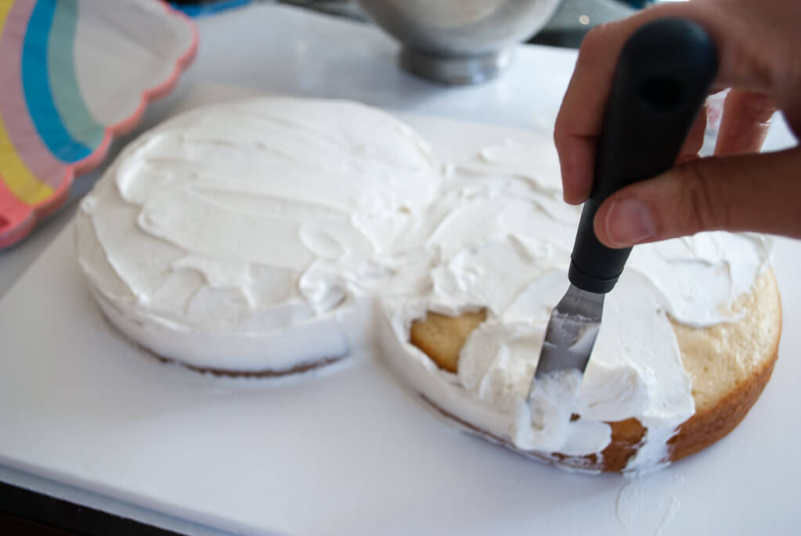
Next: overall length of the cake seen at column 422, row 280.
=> Roughly 39.7 cm.
